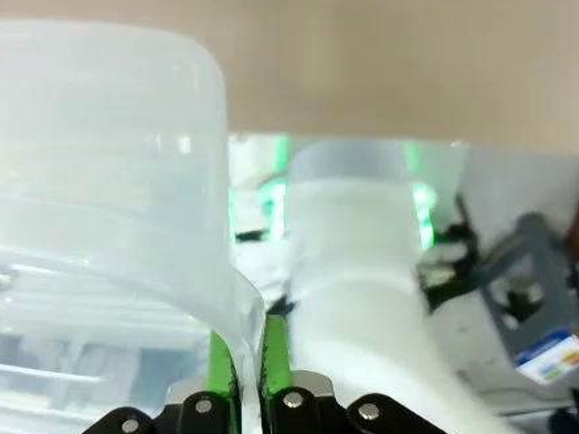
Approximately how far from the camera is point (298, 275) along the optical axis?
0.38 metres

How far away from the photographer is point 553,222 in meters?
1.57

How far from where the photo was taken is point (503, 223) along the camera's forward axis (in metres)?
1.58

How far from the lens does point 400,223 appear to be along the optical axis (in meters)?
0.41

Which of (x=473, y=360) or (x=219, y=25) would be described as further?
(x=473, y=360)

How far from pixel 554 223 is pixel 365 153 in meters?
1.45

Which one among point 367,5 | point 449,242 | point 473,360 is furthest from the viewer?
point 473,360

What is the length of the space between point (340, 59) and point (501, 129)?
0.12 meters

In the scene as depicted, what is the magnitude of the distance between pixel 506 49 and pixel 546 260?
4.660ft

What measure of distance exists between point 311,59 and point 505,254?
153.7 centimetres

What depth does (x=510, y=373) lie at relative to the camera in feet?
7.34

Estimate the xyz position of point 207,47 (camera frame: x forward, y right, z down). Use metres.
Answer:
(0.268, -0.046, -0.100)

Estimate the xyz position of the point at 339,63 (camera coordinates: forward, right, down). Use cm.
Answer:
(27.5, 3.1, -9.1)

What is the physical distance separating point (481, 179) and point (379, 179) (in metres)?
1.16

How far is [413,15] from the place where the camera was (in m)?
0.25

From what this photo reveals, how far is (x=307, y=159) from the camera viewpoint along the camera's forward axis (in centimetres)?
45.3

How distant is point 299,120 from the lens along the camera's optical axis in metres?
0.30

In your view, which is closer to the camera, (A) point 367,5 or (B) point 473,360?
(A) point 367,5

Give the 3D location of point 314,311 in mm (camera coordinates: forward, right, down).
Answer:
(342, 18, 67)

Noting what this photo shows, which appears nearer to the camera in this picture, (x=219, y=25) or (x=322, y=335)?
(x=219, y=25)

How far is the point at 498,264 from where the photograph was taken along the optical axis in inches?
63.56

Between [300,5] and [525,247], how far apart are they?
60.09 inches

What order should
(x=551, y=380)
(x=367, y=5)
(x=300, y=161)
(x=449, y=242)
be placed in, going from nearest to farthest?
(x=367, y=5), (x=300, y=161), (x=449, y=242), (x=551, y=380)
